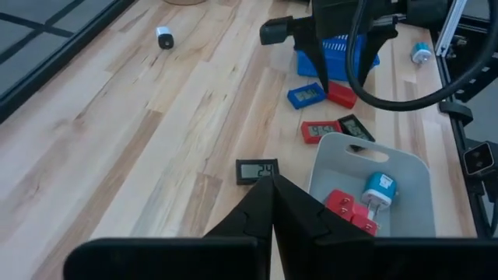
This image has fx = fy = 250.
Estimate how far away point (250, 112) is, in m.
0.446
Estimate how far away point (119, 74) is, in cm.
47.3
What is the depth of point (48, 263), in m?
0.295
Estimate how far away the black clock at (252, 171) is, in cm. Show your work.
Actual size ≈ 6.3 cm
Opposite edges: (236, 172), (278, 171)
Size in pixels = √((278 − 236)² + (172 − 171)²) = 42 px
Distance from the camera = focal length × actual size / size in pixels = 250 × 6.3 / 42 = 37.5 cm
